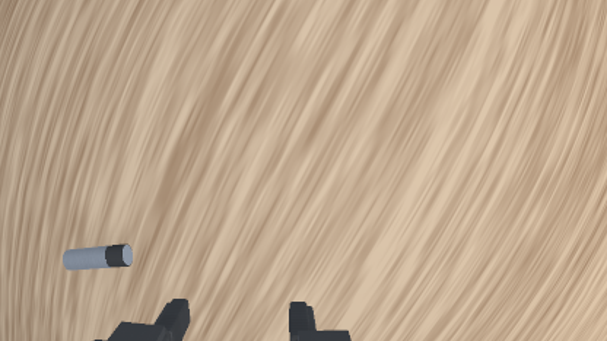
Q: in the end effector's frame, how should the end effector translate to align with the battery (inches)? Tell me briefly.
Approximately 3.8in left and 0.2in up.
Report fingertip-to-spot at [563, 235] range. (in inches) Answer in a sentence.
It measures 9.0in.
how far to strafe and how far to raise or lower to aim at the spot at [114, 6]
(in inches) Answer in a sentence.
You'd go 3.2in left and 6.3in up.
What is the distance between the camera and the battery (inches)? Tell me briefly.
7.6in from the camera.
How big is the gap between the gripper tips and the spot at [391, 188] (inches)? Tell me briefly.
roughly 4.3in
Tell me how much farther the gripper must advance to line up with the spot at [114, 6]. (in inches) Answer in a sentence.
I'd say 2.2in.
